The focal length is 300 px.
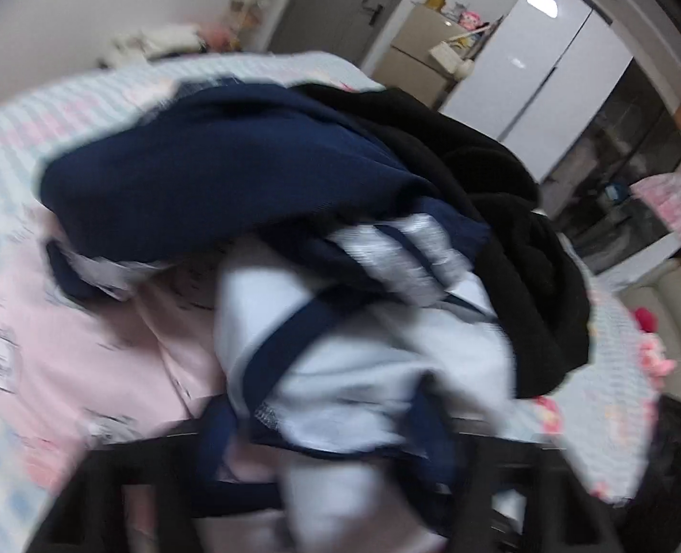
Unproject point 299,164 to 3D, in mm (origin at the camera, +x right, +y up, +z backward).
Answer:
(-14, 38, -94)

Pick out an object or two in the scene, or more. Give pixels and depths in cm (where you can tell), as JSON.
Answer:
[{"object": "pink plush toy", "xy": [654, 359]}, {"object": "dark glass cabinet", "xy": [626, 168]}, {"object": "navy garment", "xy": [213, 177]}, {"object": "black garment", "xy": [511, 225], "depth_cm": 20.1}, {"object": "white wardrobe", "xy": [544, 86]}]

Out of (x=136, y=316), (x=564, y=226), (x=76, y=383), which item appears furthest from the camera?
(x=564, y=226)

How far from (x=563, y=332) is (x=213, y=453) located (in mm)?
282

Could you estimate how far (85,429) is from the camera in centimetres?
7.8

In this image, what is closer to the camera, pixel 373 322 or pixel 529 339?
pixel 373 322

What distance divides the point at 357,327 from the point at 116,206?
0.099 meters

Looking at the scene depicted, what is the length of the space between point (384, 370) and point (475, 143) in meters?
0.223

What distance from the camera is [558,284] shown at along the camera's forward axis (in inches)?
8.29

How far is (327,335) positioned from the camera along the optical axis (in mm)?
93

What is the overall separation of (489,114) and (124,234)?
1.988 meters

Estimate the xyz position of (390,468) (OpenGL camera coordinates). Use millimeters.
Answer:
(19, -68, -88)

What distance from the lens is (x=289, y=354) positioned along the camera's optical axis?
86 millimetres

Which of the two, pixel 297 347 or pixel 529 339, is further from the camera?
pixel 529 339

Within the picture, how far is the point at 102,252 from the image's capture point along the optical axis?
0.088 metres

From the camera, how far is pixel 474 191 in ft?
0.726

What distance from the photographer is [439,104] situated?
161.8 centimetres

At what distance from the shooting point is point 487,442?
0.062 m
